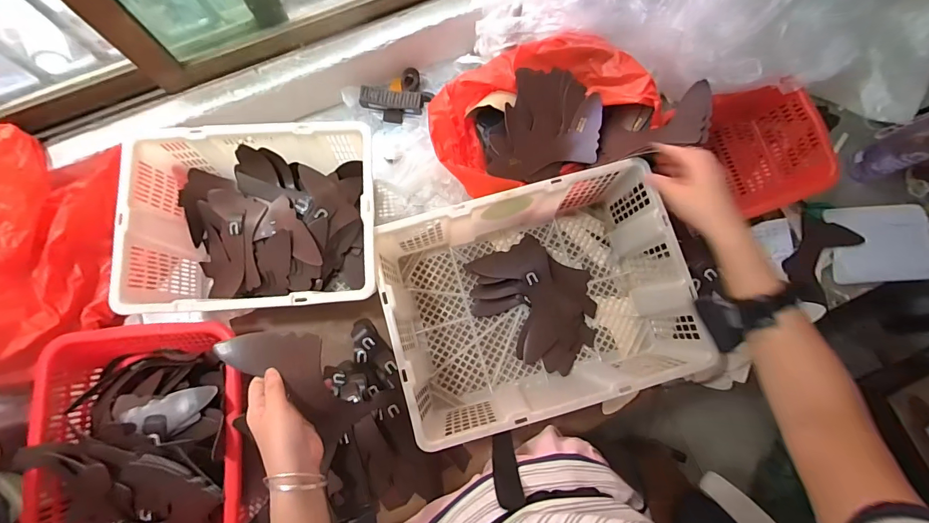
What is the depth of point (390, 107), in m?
0.81
